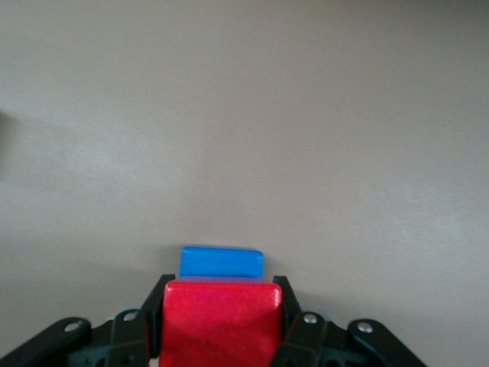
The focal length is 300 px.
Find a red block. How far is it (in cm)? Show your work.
Position in the image: (221, 321)
Endpoints: (163, 321), (280, 324)
Apparent span = √((280 − 163)² + (324 − 321)²) = 117 px
Actual span ≈ 5.0 cm
Distance from the camera = focal length × actual span ÷ apparent span = 300 × 5.0 ÷ 117 = 12.8 cm
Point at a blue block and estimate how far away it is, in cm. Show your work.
Position in the image: (199, 260)
Endpoints: (180, 261), (263, 261)
Apparent span = 263 − 180 = 83 px
Actual span ≈ 5.0 cm
Distance from the camera = focal length × actual span ÷ apparent span = 300 × 5.0 ÷ 83 = 18.1 cm
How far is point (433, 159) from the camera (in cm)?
24.7
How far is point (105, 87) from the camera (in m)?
0.239
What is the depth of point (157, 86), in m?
0.242
